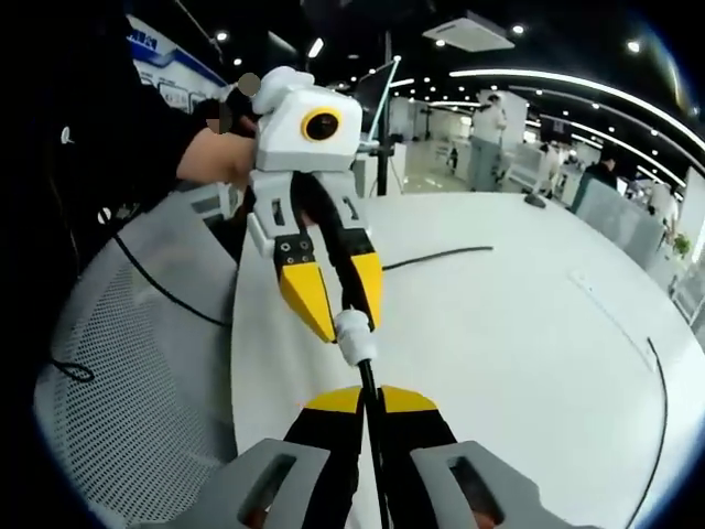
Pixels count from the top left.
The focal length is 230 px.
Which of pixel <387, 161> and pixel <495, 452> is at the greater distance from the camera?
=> Pixel <387, 161>
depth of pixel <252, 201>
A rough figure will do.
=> 150 millimeters
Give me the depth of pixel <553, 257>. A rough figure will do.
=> 392 millimeters
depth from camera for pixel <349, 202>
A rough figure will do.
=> 178 millimeters
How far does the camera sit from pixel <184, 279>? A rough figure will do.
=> 234 millimeters
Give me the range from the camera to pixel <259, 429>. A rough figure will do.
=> 160 millimeters
